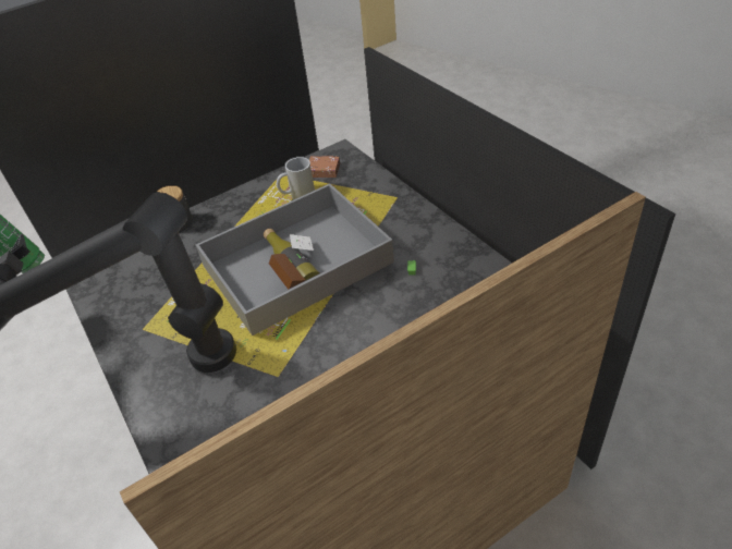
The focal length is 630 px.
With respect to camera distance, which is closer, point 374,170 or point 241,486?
point 241,486

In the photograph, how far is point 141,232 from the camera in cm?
112.2

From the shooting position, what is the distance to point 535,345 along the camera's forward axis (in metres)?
1.213

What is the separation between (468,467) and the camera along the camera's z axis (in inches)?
53.58

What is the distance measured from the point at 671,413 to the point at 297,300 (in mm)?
1286

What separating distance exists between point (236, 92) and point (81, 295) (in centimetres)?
79.8

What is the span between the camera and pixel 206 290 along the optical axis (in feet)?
4.313

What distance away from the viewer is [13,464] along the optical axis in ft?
6.795

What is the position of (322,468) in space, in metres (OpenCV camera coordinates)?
(-0.070, 0.314, 1.020)

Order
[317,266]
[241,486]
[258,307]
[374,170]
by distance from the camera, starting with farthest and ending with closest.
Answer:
[374,170]
[317,266]
[258,307]
[241,486]

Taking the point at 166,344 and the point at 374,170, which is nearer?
the point at 166,344

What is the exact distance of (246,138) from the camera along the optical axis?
2.087 m

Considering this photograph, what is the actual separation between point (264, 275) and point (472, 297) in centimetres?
73.8

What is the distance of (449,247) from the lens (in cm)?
161.3

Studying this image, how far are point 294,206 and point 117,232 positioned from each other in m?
0.627

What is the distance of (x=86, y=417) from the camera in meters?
2.183

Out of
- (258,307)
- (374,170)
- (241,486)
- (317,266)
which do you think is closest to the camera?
(241,486)

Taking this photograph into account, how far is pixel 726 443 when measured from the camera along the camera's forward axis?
6.297 feet

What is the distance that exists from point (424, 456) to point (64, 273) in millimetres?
752

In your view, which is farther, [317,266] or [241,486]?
[317,266]

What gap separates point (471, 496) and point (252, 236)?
843 millimetres

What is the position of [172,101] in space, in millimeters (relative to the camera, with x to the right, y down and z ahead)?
(-577, -516, 1870)

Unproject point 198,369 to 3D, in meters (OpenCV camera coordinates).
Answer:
(-0.369, 0.210, 1.385)
